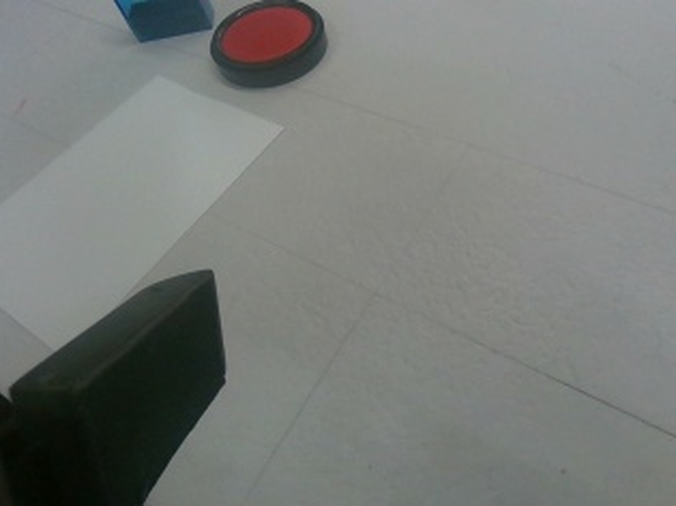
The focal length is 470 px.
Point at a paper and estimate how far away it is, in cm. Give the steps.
Pixel: (67, 245)
Endpoints: (0, 304), (236, 107)
Span in pixels = √((236 − 0)² + (304 − 107)²) = 307 px
Real span ≈ 14.8 cm
Depth = focal length × real span ÷ span in pixels = 470 × 14.8 ÷ 307 = 22.7 cm
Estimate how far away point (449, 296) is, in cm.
19.2
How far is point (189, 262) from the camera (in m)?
0.213
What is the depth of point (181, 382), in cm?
7.5
